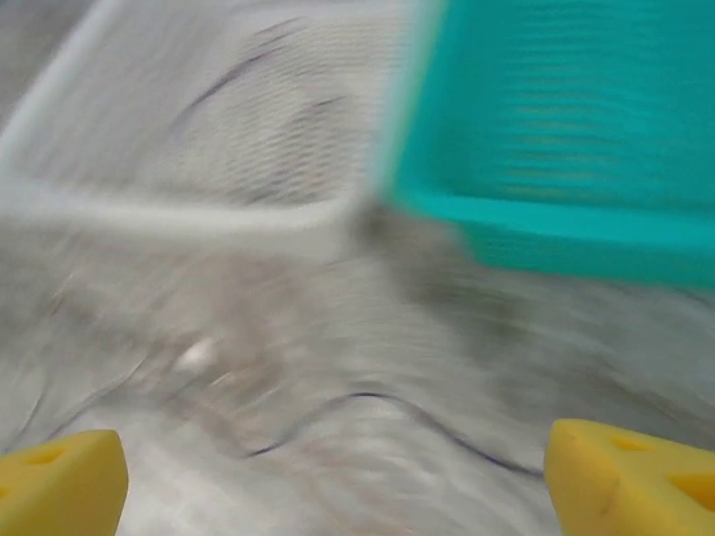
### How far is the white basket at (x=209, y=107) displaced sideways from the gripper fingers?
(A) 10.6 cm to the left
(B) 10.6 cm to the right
A

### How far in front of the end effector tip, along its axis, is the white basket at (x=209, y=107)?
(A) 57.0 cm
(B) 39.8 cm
B

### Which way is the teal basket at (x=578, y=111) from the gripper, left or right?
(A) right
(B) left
A

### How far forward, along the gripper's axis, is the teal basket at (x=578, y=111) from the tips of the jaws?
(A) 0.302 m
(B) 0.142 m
A

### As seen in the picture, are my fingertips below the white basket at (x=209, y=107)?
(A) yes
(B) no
A

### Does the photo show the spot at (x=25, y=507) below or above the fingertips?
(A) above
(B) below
B

